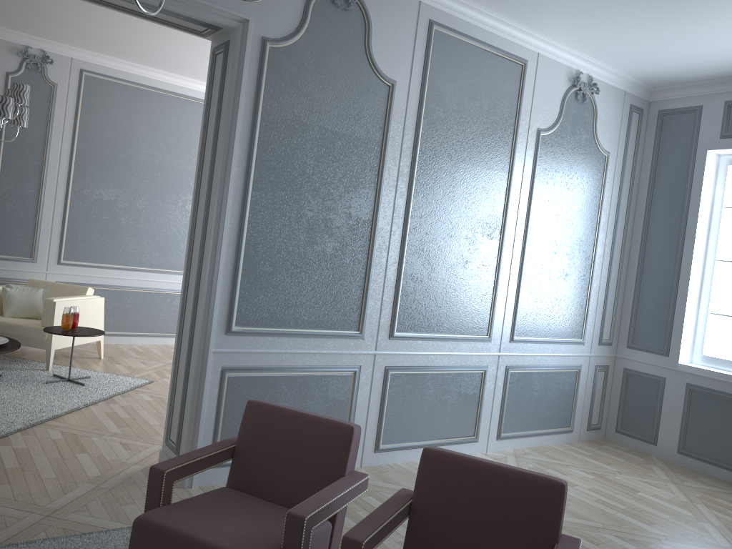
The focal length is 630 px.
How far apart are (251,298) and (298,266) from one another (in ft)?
0.97

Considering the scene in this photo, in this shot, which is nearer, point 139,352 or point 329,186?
point 329,186

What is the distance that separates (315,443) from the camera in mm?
2186

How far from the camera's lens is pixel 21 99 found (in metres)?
4.29

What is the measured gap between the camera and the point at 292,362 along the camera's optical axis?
329 centimetres

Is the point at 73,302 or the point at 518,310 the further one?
the point at 73,302

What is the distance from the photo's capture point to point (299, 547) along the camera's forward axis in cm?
177

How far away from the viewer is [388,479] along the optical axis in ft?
11.4

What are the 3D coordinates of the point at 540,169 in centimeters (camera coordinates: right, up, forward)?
(117, 64, 427)

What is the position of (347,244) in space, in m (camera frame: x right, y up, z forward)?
(-0.10, 0.10, 3.43)

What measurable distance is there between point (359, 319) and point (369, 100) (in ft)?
3.92

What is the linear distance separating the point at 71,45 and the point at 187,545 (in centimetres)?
530

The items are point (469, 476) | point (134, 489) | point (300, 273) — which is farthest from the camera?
point (300, 273)

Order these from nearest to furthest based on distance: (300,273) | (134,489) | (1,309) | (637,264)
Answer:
1. (134,489)
2. (300,273)
3. (637,264)
4. (1,309)

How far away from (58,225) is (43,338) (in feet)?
4.79

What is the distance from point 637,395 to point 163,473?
391cm

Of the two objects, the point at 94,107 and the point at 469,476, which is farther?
the point at 94,107

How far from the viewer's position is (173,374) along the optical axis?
318 cm

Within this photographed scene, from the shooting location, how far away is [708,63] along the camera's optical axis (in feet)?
13.8

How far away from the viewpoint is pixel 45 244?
5864mm

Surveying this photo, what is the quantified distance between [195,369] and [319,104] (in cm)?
146

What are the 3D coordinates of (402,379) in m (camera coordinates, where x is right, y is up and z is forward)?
(0.22, -0.68, 3.73)

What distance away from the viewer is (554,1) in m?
3.54
